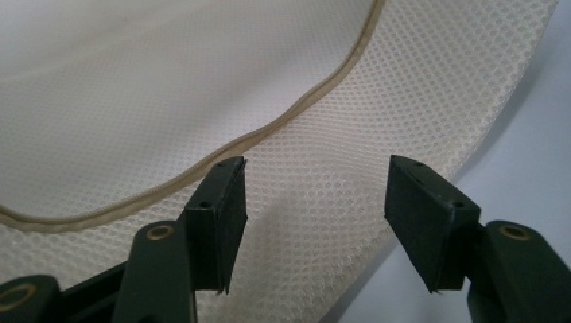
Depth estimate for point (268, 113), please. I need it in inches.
7 in
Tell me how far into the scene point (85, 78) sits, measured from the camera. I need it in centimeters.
20 cm
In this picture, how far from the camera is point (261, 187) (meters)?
0.14 m
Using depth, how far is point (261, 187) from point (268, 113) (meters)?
0.05 m
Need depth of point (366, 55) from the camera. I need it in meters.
0.18 m
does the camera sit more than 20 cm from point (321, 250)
no
